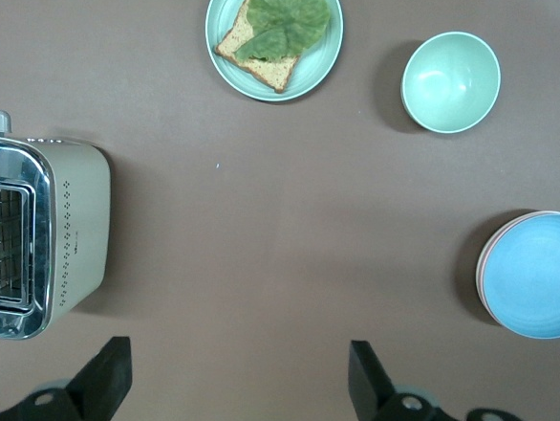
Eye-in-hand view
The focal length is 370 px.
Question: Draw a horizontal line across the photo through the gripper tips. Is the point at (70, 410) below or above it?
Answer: The point at (70, 410) appears below the gripper tips in the photo.

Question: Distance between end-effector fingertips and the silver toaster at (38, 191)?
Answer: Close to 0.379 m.

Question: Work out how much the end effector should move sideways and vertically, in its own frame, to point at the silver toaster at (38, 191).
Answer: It's 0.254 m to the left and 0.072 m up in the gripper's frame.

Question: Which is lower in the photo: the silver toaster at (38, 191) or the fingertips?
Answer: The fingertips are lower in the photo.

